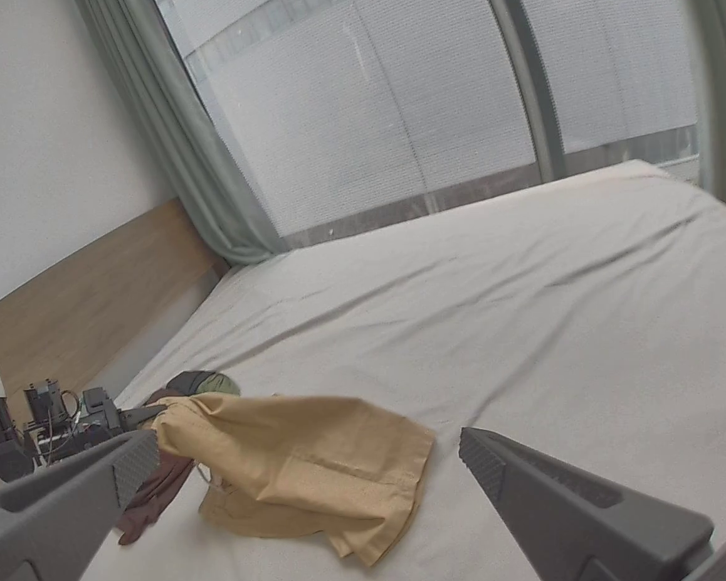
**Range to the spot at (432, 224), in feet? Leave out the unit.**
4

**Range to the spot at (413, 139), in feet? Leave out the unit.**
4

**Range to the spot at (156, 372), in feet? Leave out the unit.**
3

**Range to the spot at (111, 158), in feet? Leave out the unit.**
4

**Range to the spot at (270, 180), in feet? Leave out the unit.**
5

**Range to the spot at (382, 235), in feet? Leave out the unit.**
4

**the camera and the spot at (184, 241) less than 8 feet apart? Return a boolean.**
True

